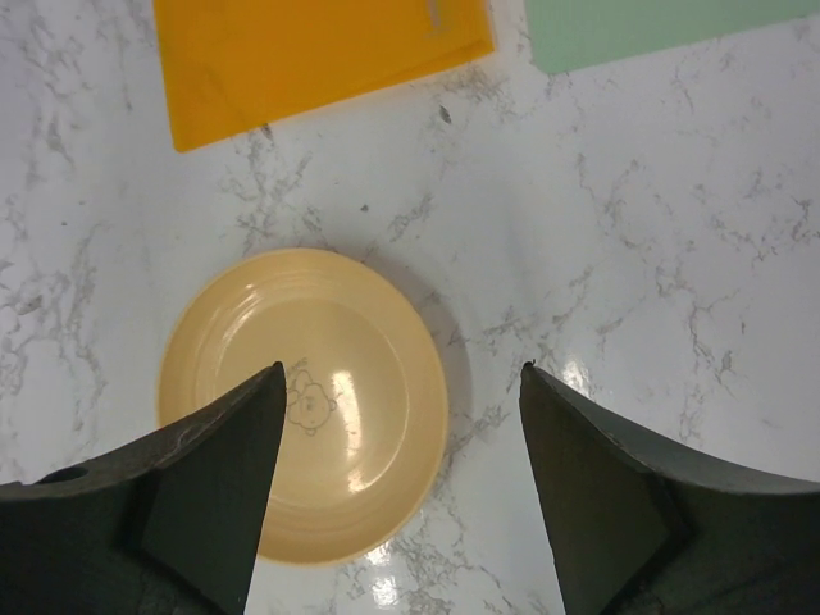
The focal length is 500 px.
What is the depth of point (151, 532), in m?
0.07
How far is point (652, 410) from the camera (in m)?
0.29
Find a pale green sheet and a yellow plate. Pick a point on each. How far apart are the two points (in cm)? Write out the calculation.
Pale green sheet: pixel (573, 32), depth ≈ 31.2 cm
Yellow plate: pixel (365, 429), depth ≈ 32.3 cm
Difference across the image ≈ 28.3 cm
Depth difference = 32.3 - 31.2 = 1.1 cm
Total distance = √(difference across the image² + depth difference²) = √(28.3² + 1.1²) = 28.3 cm
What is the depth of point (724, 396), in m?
0.28
